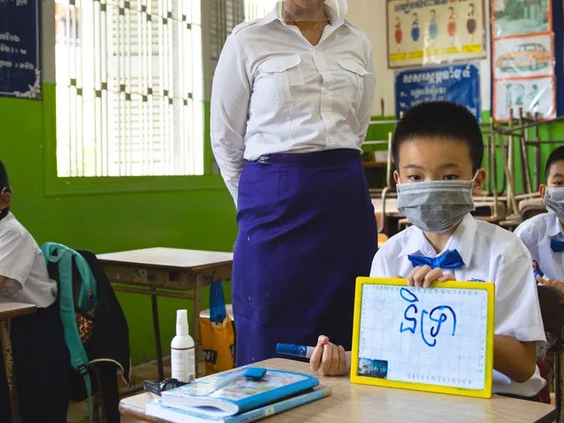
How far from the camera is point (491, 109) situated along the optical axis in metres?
6.38

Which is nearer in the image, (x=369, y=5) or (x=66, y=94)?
(x=66, y=94)

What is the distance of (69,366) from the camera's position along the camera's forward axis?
275cm

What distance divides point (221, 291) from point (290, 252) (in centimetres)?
170

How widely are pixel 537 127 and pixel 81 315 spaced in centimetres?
456

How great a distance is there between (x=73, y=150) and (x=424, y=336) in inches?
132

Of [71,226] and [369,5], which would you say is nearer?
[71,226]

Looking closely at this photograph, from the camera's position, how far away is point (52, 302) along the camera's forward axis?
9.18 ft

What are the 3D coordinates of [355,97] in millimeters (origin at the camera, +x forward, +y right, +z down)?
(2098, 217, -336)

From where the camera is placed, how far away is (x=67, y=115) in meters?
4.24

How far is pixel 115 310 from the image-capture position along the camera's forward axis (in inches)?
116

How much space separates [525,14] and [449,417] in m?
5.75

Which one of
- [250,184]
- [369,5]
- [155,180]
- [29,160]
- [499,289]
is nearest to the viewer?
[499,289]

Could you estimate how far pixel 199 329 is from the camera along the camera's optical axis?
3587 millimetres

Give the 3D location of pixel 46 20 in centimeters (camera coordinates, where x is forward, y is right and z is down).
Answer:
(400, -130, -106)

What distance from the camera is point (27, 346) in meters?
2.70

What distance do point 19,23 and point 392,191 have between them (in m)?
3.21

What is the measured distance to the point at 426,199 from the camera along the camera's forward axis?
4.93 ft

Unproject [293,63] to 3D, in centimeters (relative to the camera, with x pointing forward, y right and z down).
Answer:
(199, 3, -41)

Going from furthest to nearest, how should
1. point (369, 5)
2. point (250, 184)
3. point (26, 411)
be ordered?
point (369, 5) → point (26, 411) → point (250, 184)

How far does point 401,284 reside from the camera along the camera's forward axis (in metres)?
1.34

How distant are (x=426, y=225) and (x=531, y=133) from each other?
5.10m
